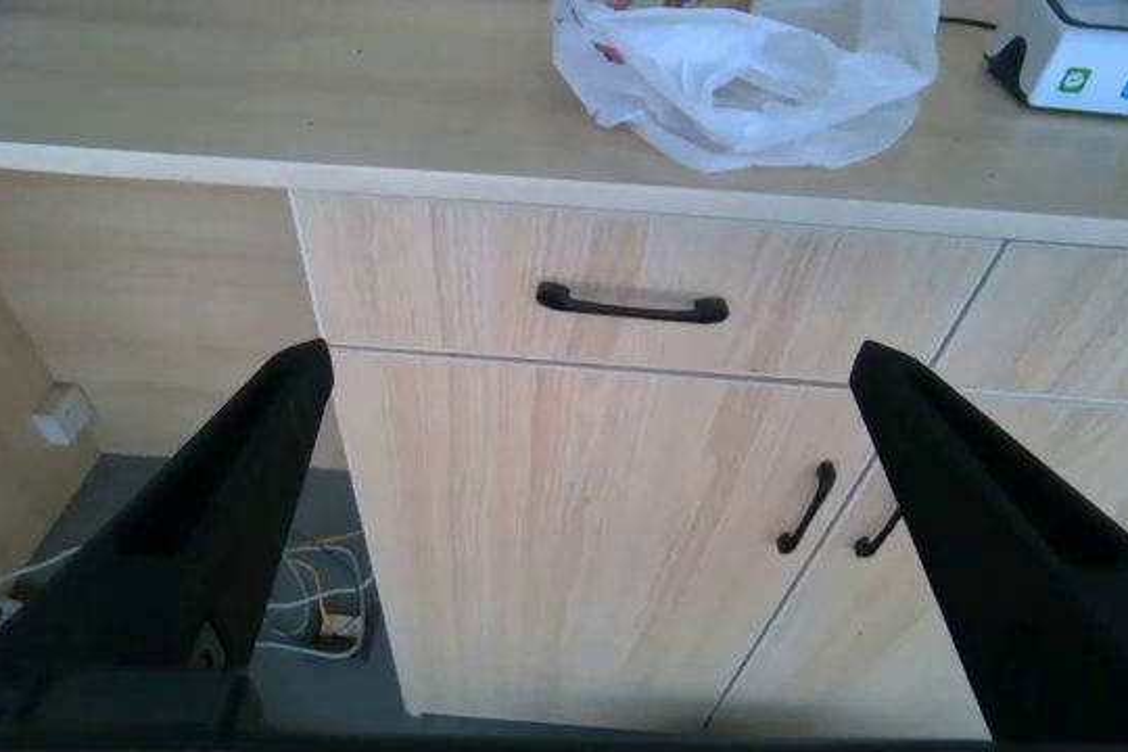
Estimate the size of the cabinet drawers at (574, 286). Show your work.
Physical size ≈ 43.9 cm
Edges: (307, 268), (957, 314)
Size in pixels = √((957 - 307)² + (314 - 268)²) = 652 px
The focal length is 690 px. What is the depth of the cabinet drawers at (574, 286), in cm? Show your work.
Depth = focal length · physical size / size in pixels = 690 · 43.9 / 652 = 46.5 cm
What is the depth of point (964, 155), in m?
0.462
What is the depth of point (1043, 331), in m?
0.471
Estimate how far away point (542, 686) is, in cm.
93.6
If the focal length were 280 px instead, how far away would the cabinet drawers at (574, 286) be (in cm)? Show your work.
Depth = focal length · physical size / size in pixels = 280 · 43.9 / 652 = 18.9 cm
